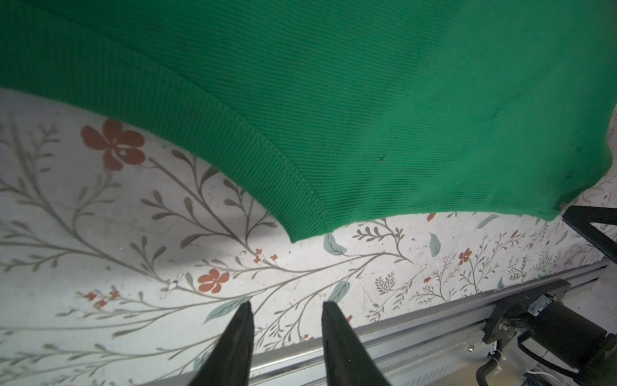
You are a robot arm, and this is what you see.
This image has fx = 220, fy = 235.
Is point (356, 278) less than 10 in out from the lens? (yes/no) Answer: Yes.
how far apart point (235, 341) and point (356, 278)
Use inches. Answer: Approximately 4.7 in.
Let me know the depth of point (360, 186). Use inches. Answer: Approximately 4.9 in.
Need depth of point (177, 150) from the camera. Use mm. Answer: Approximately 92 mm.
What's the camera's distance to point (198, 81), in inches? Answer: Approximately 3.3 in.
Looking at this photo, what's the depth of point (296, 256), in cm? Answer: Approximately 13.6 cm.
